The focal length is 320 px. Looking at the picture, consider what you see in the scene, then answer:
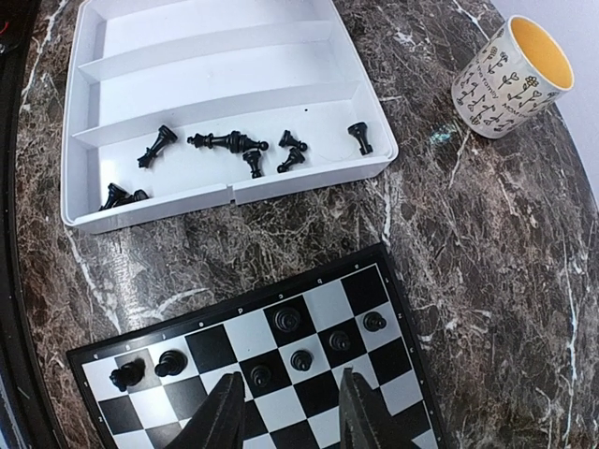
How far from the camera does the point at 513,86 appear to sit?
0.221m

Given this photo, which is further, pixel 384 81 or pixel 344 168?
pixel 384 81

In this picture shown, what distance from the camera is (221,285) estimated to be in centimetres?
24.8

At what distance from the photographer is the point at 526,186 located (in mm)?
304

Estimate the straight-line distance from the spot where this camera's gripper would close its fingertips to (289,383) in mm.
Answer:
145

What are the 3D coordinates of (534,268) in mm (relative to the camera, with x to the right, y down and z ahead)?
(272, 49, 285)

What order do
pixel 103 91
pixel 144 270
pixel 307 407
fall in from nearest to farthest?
pixel 307 407 < pixel 144 270 < pixel 103 91

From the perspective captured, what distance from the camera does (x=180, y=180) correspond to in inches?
10.12

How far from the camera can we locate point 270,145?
0.272m

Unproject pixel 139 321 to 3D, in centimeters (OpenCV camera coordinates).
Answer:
(-12.3, 7.8, 23.4)

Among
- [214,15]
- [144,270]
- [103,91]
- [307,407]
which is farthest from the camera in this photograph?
[214,15]

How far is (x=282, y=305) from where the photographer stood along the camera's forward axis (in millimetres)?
234

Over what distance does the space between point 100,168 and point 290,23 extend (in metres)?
0.226

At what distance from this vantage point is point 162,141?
0.251 m

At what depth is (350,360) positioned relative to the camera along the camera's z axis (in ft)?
0.757

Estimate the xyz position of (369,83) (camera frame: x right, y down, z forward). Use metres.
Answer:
(0.068, -0.123, 0.255)

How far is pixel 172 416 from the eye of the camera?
20.6 centimetres

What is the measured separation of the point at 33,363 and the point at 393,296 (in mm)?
330

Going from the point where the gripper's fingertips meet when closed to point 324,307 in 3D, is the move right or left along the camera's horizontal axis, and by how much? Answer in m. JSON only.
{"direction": "right", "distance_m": 0.025}

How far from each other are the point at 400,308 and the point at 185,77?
0.940ft

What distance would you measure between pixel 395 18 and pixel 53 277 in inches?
18.61

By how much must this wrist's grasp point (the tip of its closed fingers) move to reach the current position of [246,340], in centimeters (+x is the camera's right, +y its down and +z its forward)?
(-3.3, 3.3, 13.2)

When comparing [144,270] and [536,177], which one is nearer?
[144,270]

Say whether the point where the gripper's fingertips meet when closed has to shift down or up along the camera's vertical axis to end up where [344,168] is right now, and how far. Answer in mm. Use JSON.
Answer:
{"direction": "up", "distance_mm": 94}

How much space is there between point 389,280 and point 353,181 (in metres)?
0.090

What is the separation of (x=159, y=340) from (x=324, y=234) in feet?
0.516
